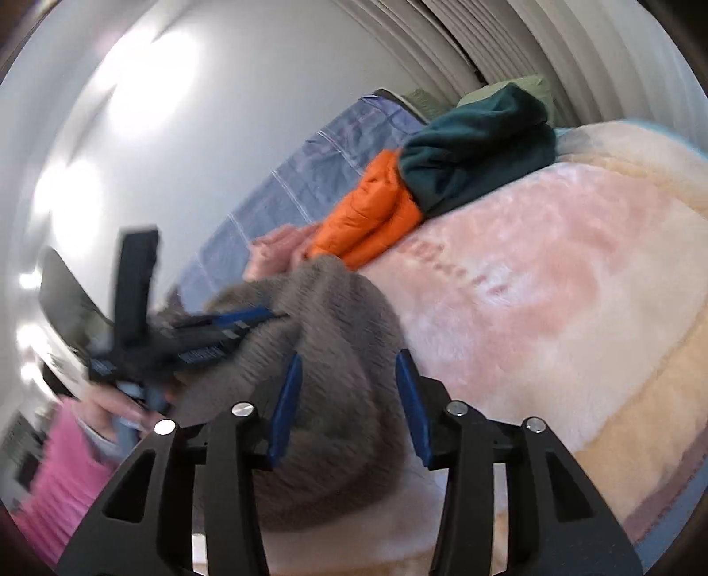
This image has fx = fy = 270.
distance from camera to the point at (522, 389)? 12.2 centimeters
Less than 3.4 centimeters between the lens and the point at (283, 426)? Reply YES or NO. NO
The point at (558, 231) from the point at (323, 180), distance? 113.5 centimeters
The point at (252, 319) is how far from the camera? 19.4 centimeters
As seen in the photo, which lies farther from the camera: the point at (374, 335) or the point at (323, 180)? The point at (323, 180)
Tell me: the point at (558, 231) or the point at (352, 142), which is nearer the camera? The point at (558, 231)
